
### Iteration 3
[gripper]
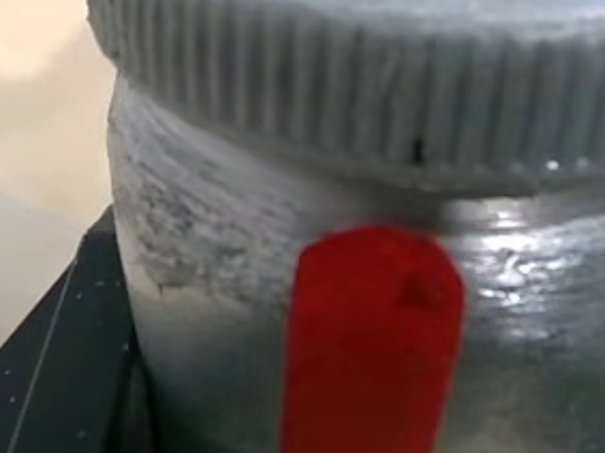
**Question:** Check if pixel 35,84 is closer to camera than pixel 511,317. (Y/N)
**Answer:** N.

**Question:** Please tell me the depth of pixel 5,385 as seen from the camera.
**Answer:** 6.4 cm from the camera.


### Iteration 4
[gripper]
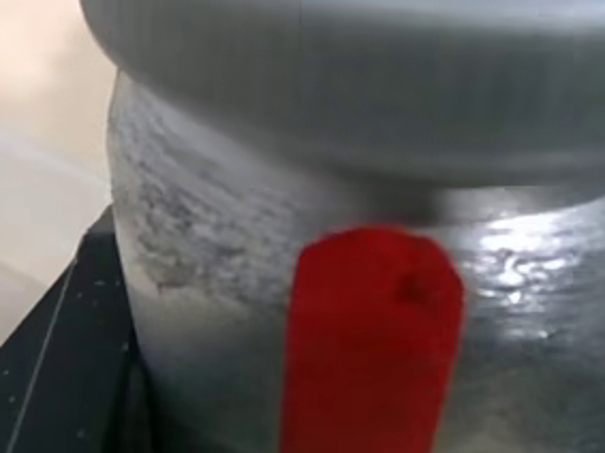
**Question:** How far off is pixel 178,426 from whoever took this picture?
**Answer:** About 6.6 cm.


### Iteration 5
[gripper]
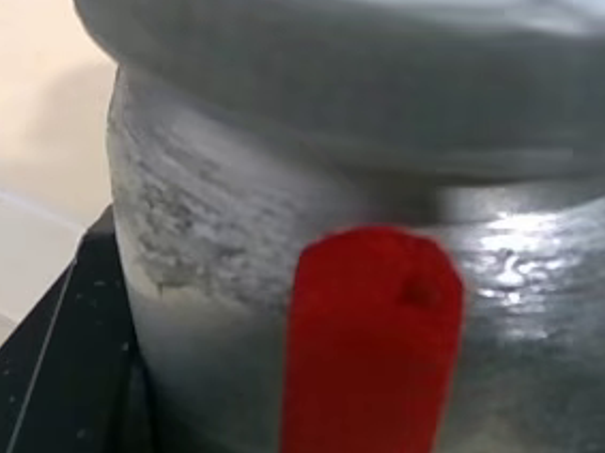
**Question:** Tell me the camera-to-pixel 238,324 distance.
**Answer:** Approximately 5.7 cm.


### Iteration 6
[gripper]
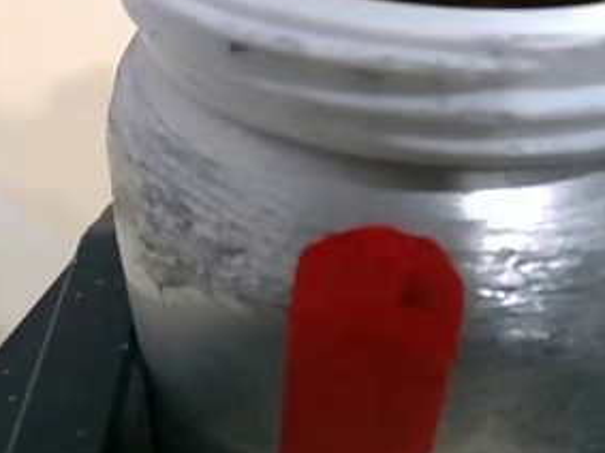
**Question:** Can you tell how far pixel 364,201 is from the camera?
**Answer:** Somewhere near 5.3 cm.

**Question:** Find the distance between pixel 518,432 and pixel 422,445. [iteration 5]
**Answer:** approx 0.7 cm

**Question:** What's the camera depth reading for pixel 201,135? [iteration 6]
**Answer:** 5.5 cm or so.

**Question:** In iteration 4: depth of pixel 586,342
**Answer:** Around 5.7 cm.

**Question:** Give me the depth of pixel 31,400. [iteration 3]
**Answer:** Its depth is about 6.2 cm.

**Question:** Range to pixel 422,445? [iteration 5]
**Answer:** 5.8 cm.

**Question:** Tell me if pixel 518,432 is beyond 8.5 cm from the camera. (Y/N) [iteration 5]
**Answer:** N.

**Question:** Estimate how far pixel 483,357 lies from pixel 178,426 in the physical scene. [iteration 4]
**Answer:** 2.4 cm

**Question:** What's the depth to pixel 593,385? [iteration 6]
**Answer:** I'd estimate 5.7 cm.

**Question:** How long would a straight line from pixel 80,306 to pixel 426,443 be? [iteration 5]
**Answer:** Straight line: 3.0 cm.

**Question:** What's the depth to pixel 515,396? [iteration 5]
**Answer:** 5.7 cm or so.

